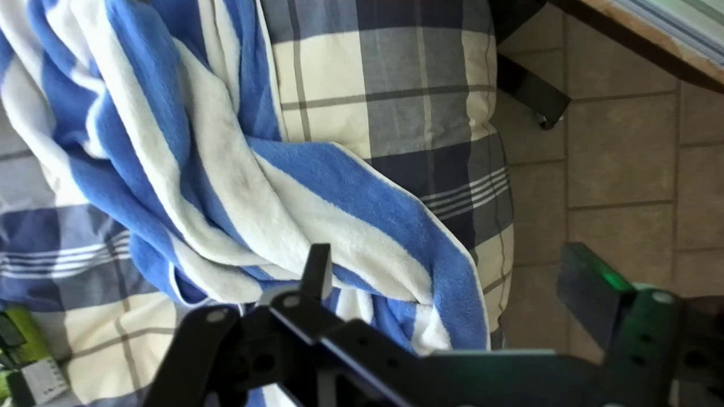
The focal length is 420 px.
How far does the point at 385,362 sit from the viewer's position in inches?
3.31

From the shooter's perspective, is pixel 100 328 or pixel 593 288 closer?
pixel 593 288

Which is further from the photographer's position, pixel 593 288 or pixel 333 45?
pixel 333 45

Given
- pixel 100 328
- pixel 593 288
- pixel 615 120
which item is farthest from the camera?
pixel 615 120

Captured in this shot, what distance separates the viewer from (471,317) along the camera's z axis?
0.53 m

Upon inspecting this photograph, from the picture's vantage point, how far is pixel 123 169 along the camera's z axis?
516 millimetres

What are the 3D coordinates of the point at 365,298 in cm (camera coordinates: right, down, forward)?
(0.4, 12.0, 53.3)

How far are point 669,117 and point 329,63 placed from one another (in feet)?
3.37

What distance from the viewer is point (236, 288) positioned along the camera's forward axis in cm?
51.0

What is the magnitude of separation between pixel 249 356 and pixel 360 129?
43.2 cm

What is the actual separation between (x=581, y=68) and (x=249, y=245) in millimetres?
999

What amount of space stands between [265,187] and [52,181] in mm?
288

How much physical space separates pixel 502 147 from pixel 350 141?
0.29 metres

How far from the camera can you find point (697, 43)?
0.42m

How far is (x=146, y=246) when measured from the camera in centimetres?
53.0

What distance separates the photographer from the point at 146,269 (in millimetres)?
535

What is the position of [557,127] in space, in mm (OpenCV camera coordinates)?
(516, -200, 1116)

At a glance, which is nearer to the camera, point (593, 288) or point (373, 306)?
point (593, 288)

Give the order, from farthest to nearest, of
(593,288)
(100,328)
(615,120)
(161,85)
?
(615,120) > (100,328) > (161,85) > (593,288)

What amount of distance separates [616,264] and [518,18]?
2.538ft

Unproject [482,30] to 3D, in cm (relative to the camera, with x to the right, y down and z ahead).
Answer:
(17.1, -24.5, 60.0)

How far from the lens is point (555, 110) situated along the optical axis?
1.03m

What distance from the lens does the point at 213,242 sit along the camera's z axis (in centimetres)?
49.9
